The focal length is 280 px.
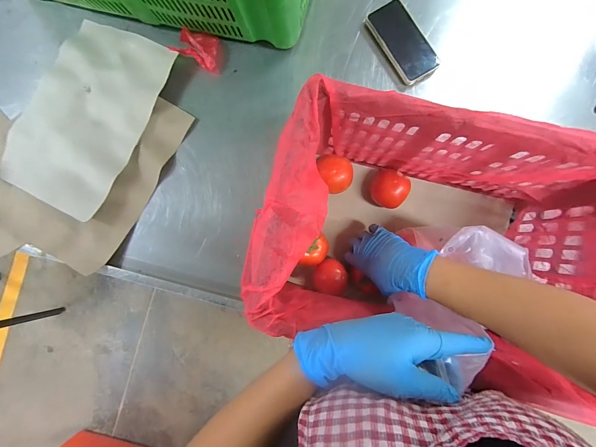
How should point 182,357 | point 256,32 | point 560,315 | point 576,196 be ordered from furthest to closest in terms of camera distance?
point 182,357 > point 256,32 > point 576,196 > point 560,315

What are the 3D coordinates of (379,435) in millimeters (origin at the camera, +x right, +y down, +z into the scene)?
(58, 151, 198)

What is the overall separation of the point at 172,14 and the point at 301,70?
0.827 feet

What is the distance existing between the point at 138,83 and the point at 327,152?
1.271 feet

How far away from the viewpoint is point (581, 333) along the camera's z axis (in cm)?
22.3

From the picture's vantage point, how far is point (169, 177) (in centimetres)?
54.6

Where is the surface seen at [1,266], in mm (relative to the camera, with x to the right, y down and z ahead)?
(-1434, 205, 1331)

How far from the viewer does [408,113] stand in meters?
0.31

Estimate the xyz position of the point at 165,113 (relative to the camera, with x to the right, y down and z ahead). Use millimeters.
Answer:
(-259, -216, 539)

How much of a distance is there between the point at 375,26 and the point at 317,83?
1.120 ft

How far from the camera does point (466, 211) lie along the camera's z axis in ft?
1.62

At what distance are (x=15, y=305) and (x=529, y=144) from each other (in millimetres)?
2057

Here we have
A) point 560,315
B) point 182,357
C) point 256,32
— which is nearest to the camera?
point 560,315

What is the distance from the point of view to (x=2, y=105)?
569 mm

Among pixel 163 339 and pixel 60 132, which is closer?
pixel 60 132

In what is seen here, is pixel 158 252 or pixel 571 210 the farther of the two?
pixel 158 252

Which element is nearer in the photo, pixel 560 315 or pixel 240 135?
pixel 560 315

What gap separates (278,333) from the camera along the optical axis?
0.29 meters

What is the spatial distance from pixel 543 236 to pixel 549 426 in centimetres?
34.6

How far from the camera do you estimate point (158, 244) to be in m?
0.53

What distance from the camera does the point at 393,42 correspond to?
52.8 centimetres

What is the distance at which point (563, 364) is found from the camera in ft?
0.76

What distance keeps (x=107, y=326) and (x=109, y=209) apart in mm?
1107
